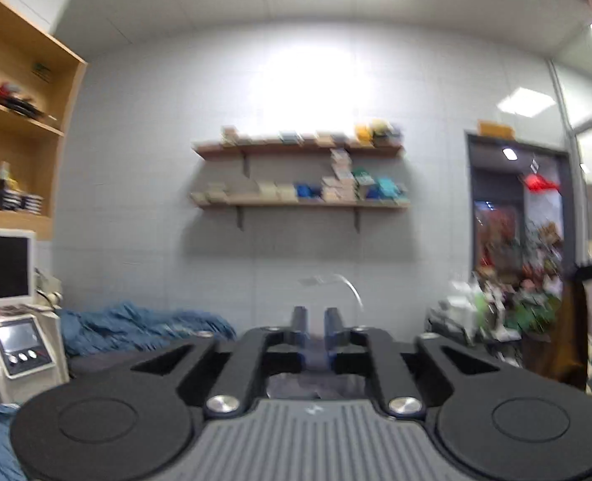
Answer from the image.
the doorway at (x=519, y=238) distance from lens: 188 centimeters.
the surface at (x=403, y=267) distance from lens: 182 centimeters.
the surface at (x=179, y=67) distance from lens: 199 centimeters.
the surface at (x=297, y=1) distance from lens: 176 centimeters.
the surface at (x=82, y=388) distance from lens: 6 centimeters.
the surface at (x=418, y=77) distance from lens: 186 centimeters.
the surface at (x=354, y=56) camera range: 189 centimeters.
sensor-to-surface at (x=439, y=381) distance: 7 centimeters.
